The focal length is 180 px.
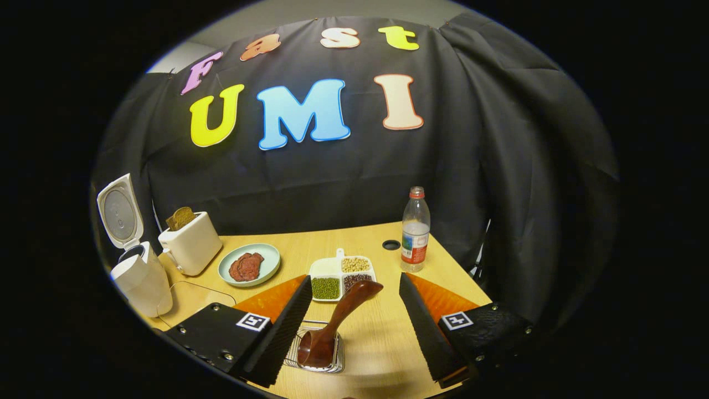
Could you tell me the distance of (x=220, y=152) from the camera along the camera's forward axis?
1.885 feet

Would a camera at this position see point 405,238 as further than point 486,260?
No

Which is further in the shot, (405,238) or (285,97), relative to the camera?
(285,97)

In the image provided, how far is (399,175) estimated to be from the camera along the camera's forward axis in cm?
67.4

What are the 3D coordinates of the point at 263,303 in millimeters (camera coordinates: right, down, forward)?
(-60, 74, 86)

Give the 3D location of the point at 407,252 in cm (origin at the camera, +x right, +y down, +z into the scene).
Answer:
(10.5, 11.6, 34.6)

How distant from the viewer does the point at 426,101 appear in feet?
1.923

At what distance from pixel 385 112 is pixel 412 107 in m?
0.119

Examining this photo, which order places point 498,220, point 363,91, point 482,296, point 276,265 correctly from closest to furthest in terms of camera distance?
point 482,296 → point 276,265 → point 498,220 → point 363,91

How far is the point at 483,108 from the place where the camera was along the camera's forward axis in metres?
0.470

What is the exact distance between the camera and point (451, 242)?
658 millimetres

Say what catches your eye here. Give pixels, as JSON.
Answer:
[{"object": "wire holder", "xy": [338, 358]}, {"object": "table", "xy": [382, 338]}]

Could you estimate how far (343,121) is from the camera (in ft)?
1.962

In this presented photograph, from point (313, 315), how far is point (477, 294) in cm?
32.7

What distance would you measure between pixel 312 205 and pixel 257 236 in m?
0.259

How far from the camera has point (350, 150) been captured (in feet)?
2.078

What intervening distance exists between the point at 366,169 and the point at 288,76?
0.567m

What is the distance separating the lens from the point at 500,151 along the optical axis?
0.452 meters
